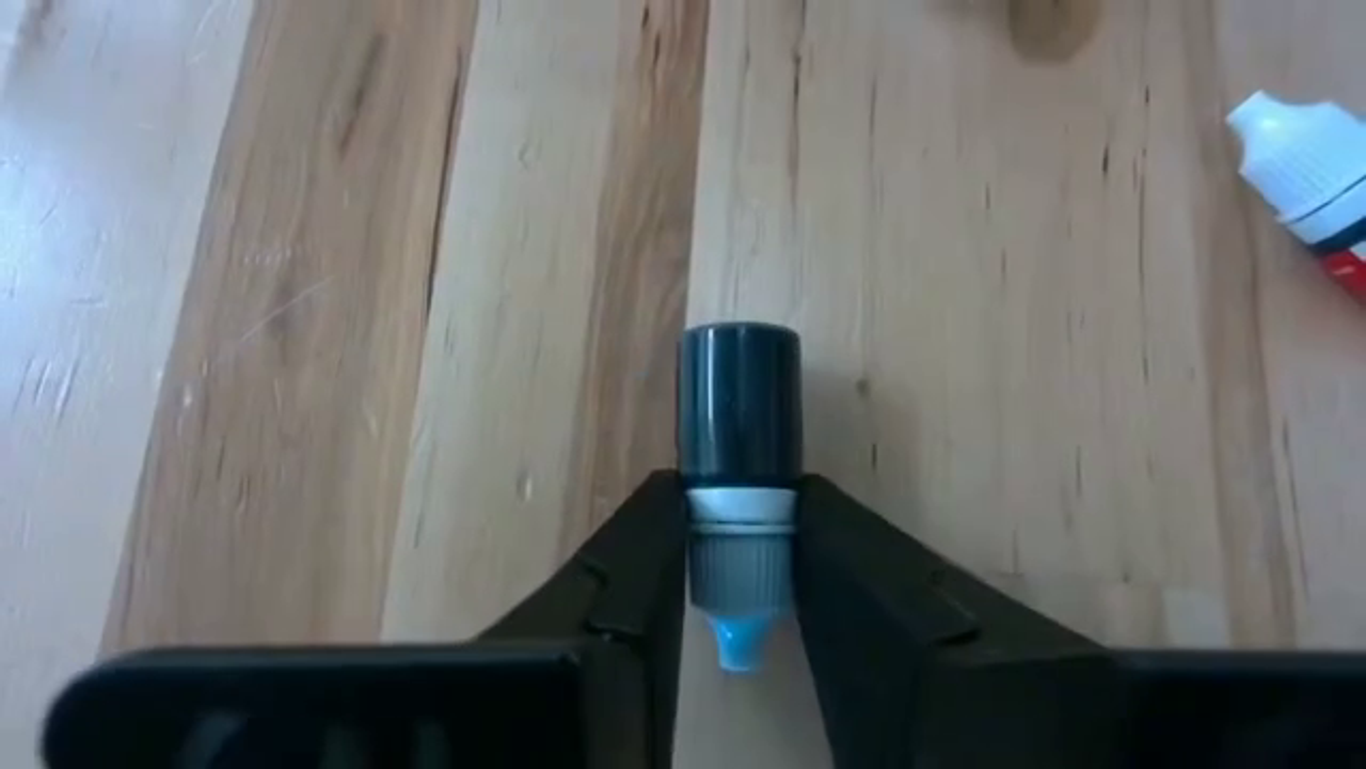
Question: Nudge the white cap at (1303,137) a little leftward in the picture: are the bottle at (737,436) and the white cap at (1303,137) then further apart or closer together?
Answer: closer together

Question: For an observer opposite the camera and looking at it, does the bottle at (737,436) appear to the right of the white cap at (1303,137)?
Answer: yes

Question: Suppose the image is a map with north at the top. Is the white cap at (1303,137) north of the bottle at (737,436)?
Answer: yes

